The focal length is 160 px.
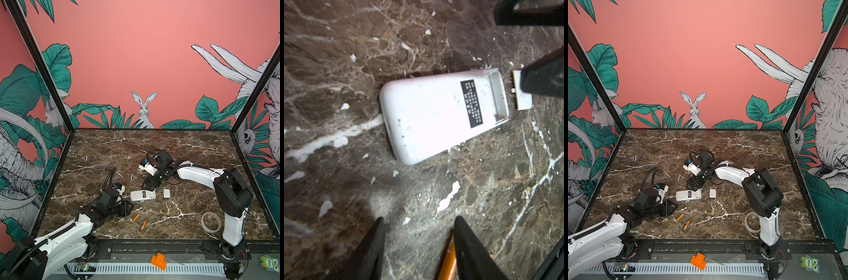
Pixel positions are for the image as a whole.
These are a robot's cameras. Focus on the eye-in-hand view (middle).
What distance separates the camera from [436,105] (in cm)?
11.3

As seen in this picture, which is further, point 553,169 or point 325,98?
point 553,169

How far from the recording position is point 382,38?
11.2 centimetres

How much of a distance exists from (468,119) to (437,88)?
3.7 centimetres

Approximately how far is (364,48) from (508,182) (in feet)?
0.646

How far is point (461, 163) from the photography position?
15.0cm

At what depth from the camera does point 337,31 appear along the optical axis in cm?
9.6

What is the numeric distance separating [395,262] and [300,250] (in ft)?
0.193

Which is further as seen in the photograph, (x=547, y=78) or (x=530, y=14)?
(x=530, y=14)

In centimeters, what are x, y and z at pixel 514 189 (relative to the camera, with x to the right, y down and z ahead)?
(10.9, 5.7, 19.7)

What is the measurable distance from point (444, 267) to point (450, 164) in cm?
7.5

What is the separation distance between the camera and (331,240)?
0.090 meters

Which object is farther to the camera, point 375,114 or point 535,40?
point 535,40

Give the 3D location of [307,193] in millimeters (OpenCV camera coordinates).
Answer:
(-64, 27, 84)

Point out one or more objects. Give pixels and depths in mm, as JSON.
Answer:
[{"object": "small white cover", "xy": [524, 102], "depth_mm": 211}]

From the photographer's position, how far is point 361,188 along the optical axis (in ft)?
0.329

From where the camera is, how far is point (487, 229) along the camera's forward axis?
16.6cm

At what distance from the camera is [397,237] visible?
11.2 cm
